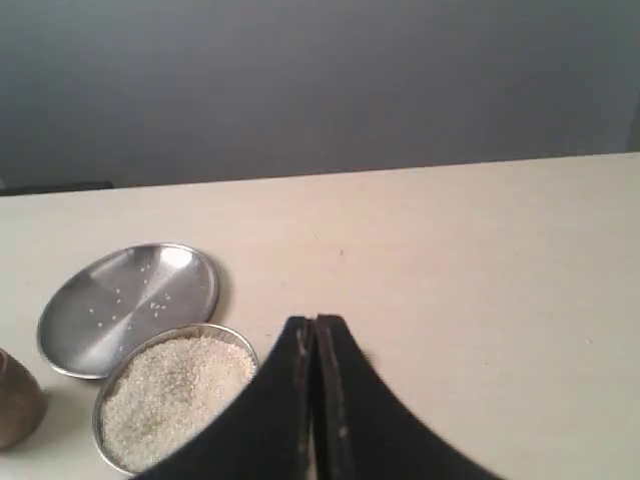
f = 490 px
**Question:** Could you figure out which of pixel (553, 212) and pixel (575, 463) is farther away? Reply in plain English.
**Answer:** Pixel (553, 212) sits farther back.

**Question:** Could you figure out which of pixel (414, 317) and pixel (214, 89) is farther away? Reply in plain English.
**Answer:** Pixel (214, 89) sits farther back.

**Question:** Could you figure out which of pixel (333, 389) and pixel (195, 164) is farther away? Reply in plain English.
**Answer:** Pixel (195, 164) sits farther back.

